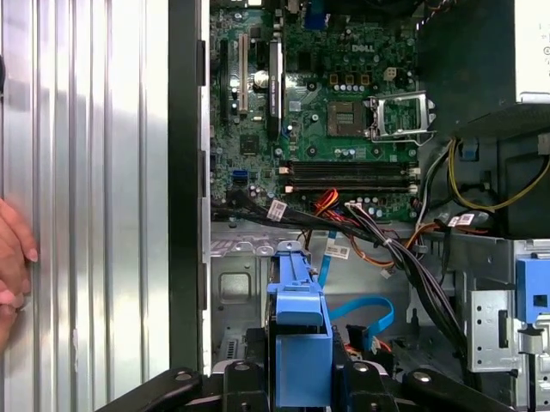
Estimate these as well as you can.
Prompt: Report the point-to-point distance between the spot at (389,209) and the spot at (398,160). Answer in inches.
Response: Looks like 2.2 in.

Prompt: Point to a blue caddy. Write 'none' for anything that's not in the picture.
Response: (297,322)

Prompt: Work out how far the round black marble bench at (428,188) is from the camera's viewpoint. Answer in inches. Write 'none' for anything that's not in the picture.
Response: none

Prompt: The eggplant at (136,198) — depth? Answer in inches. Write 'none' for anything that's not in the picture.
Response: none

